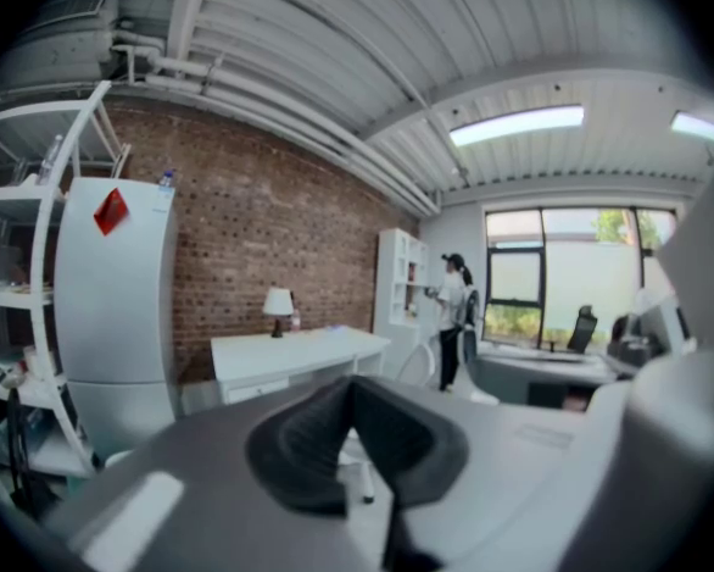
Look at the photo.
Operator: Is it the surface at x=362, y=116 or the surface at x=464, y=204 that's closer to the camera?
Robot: surface at x=362, y=116
Operator: Is the surface at x=360, y=294 less than 5 m out from the lens? True or false?
Robot: True.
Operator: Estimate the distance from the camera to the surface at x=410, y=315. (Unit: m) Just the number.
Robot: 2.86
Operator: Taking the surface at x=228, y=261 as the reference, how far behind it is the surface at x=379, y=307 in depth (m)? Just the number.
Robot: 1.09
